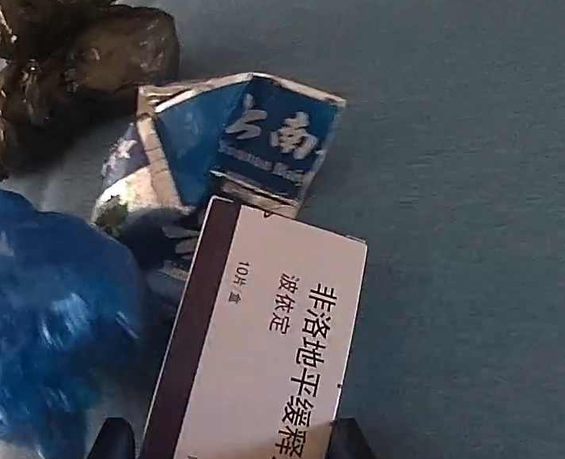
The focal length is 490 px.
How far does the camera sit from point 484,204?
5.71 inches

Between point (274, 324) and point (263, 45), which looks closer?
point (274, 324)

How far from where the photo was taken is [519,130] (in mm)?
156

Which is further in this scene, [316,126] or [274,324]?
[316,126]

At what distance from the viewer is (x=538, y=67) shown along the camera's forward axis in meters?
0.17

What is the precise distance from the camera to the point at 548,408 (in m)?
0.11

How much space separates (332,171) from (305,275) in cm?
5.5

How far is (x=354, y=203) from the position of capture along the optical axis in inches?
6.10

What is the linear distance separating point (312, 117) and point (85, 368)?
0.322 ft

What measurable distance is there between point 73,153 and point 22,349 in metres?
0.12

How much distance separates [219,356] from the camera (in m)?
0.11

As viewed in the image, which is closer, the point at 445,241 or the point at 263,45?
the point at 445,241

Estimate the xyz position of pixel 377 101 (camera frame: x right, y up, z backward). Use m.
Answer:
(0.036, 0.048, -0.175)

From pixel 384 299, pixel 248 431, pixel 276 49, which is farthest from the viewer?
pixel 276 49

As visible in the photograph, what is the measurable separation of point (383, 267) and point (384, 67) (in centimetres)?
8.6

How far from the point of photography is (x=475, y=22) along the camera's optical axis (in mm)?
187

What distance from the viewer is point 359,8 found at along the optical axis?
20.6 cm

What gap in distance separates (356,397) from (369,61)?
13.0 cm

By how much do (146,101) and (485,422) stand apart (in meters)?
0.14

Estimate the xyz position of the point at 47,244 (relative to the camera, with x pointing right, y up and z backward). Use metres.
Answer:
(-0.057, -0.002, -0.110)

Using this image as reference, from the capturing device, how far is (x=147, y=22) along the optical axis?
0.17m

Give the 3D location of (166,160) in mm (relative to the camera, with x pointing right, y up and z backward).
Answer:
(-35, 22, -144)

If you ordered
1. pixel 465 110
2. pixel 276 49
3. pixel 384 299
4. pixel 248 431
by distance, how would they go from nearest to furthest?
1. pixel 248 431
2. pixel 384 299
3. pixel 465 110
4. pixel 276 49
